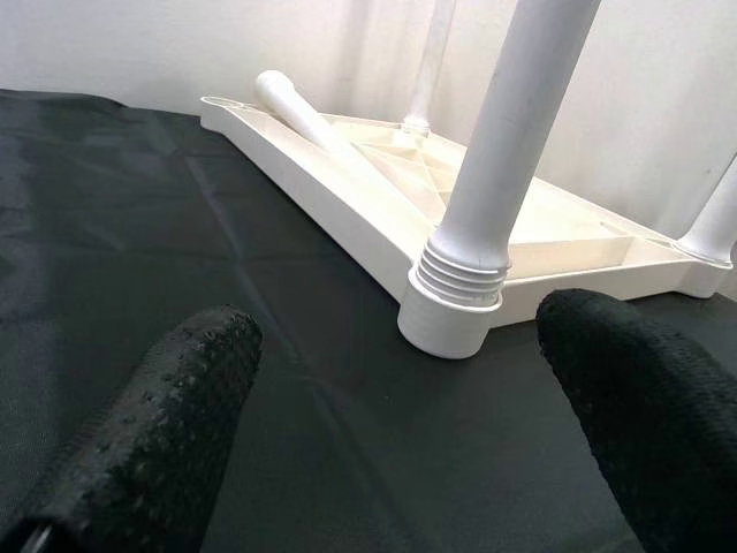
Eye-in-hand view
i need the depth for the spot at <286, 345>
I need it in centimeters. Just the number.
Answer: 22.1
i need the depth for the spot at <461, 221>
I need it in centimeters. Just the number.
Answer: 24.0
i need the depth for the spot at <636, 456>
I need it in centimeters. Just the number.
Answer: 7.0
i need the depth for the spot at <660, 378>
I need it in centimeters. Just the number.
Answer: 6.7
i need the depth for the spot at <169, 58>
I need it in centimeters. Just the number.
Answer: 59.5
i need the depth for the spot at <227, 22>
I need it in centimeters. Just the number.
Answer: 61.1
